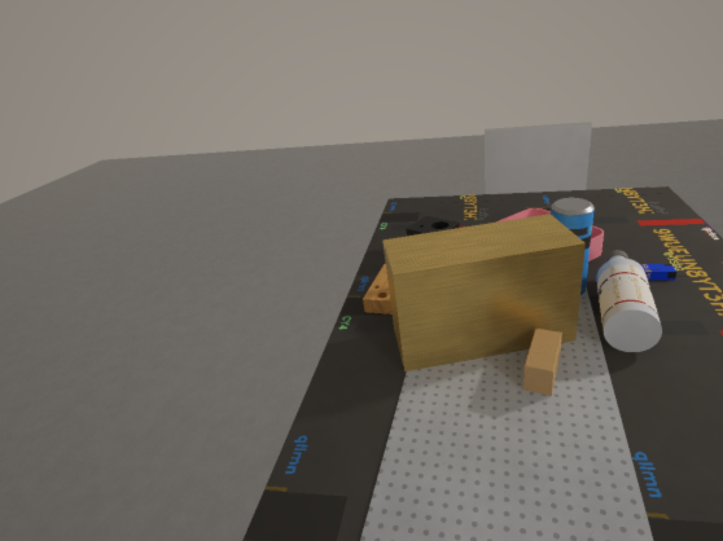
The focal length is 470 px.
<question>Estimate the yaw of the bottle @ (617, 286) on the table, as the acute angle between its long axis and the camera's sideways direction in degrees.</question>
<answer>69</answer>
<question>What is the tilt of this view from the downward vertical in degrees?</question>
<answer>61</answer>
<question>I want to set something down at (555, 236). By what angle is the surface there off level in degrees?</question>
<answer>0</answer>
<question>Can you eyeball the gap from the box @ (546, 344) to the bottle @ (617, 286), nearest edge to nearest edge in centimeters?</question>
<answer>5.0</answer>
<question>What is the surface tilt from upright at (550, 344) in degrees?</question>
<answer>90</answer>
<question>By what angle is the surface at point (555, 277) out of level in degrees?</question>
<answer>90</answer>
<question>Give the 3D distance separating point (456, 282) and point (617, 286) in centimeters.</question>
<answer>21.2</answer>
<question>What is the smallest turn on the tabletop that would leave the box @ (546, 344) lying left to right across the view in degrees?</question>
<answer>62</answer>
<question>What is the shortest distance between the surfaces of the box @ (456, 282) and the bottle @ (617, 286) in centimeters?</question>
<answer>2.8</answer>
